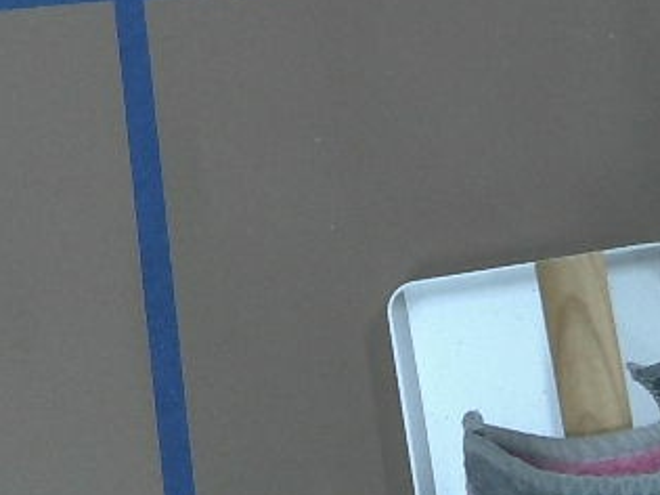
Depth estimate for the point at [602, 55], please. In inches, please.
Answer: 13.3 in
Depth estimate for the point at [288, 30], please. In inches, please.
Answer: 13.4 in
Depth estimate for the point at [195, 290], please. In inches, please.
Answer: 13.2 in
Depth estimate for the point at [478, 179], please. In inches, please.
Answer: 13.2 in
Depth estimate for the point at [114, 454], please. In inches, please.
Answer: 13.1 in
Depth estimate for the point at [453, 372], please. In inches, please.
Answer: 13.0 in
